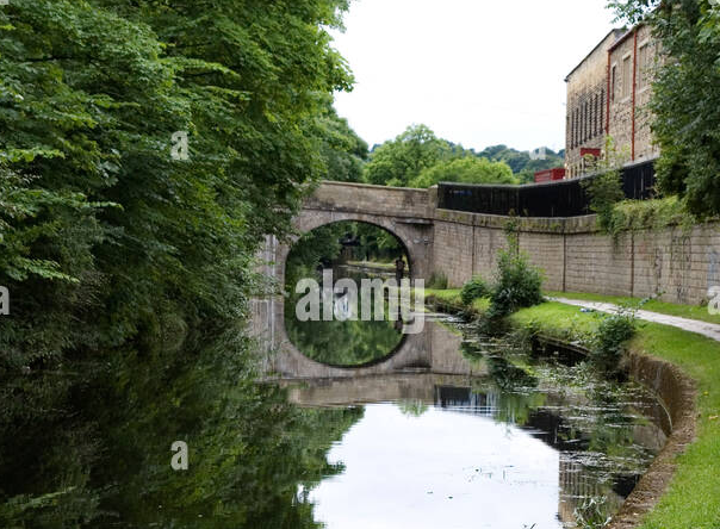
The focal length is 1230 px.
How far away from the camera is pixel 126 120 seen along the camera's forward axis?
1713 centimetres

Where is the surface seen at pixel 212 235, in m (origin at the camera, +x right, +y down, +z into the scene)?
(-2.57, -0.50, 21.62)

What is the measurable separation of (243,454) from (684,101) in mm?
9585

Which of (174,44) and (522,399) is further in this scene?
(174,44)

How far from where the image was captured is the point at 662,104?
1886 cm

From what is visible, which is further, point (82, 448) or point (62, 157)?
point (62, 157)

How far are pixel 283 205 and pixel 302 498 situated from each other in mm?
21798

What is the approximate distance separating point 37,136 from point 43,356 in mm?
4256

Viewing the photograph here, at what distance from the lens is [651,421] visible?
553 inches

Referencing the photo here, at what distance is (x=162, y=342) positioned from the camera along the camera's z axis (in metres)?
24.2

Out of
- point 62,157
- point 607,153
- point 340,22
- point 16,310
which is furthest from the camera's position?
point 607,153

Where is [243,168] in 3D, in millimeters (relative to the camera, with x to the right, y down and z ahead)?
(-2320, -1900, 24824)

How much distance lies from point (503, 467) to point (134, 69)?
808 centimetres

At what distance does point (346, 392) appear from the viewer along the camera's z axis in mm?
18298

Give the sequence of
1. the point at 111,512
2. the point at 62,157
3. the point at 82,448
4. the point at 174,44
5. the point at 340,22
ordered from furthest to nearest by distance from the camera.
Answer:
the point at 340,22 > the point at 174,44 > the point at 62,157 > the point at 82,448 > the point at 111,512

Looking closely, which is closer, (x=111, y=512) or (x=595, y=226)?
(x=111, y=512)

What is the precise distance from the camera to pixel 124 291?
20.2 metres

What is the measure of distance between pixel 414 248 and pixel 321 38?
2943 cm

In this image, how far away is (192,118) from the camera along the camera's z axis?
19.2 meters

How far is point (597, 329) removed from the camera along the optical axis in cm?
2007

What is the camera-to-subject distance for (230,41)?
20.8m

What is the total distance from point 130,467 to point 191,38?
11.8 m

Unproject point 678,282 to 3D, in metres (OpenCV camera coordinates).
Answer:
(7.38, 0.44, 28.56)
